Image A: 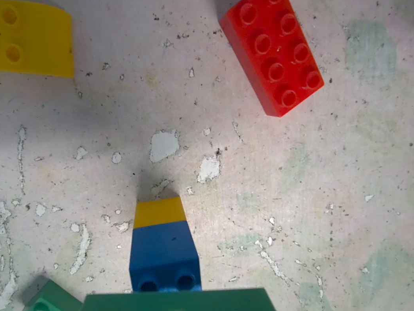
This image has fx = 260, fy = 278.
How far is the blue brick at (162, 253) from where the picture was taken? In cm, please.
Maybe 12.8 cm.
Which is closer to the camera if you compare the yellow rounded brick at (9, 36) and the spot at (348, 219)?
The yellow rounded brick at (9, 36) is nearer the lens.
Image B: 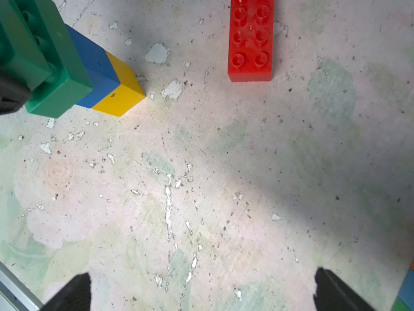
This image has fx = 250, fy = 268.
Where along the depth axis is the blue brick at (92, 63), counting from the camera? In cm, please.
15.5 cm.
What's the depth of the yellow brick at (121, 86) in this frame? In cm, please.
Somewhere near 18.2 cm.
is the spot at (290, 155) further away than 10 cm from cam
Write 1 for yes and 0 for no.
1
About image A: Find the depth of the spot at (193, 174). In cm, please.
The spot at (193, 174) sits about 18.6 cm away.
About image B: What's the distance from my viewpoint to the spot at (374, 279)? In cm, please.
Around 17.7 cm.
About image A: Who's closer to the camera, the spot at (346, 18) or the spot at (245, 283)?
Closer: the spot at (346, 18)
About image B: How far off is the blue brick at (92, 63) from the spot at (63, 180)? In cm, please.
Close to 13.1 cm.
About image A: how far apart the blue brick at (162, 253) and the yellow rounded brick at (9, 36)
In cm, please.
Just about 13.2 cm.
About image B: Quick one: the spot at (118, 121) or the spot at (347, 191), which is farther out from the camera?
Probably the spot at (118, 121).
